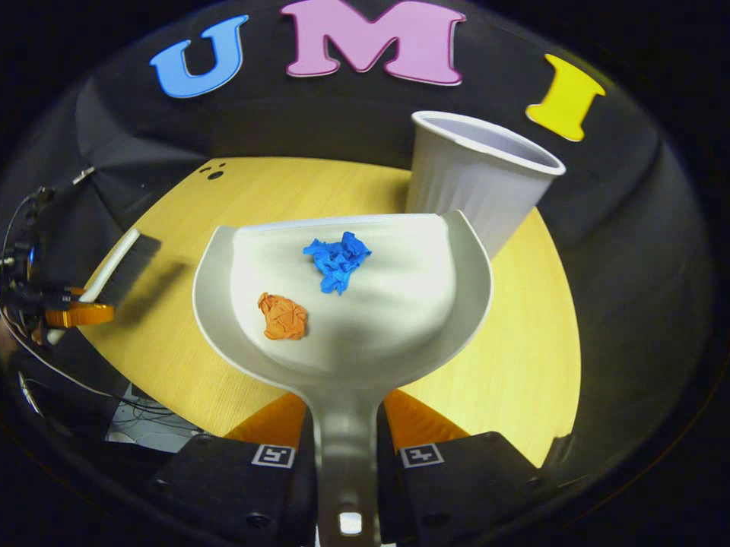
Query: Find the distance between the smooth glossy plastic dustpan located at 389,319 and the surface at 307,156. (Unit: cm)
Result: I'd say 43.5cm.
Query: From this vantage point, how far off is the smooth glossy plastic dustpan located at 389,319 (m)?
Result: Roughly 0.151m.
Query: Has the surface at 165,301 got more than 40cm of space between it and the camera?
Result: no
